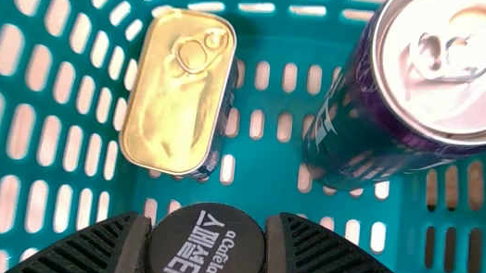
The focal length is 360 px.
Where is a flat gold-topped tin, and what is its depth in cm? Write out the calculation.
Location: (179, 90)
Edge pixels: (162, 172), (203, 13)
Size in pixels = sqrt((203 - 162)**2 + (172 - 13)**2) = 164 px
Actual size ~ 10.3 cm
Depth = focal length * actual size / size in pixels = 360 * 10.3 / 164 = 22.6 cm
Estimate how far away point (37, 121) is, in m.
0.173
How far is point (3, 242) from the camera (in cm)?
16.0
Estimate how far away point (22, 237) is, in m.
0.171
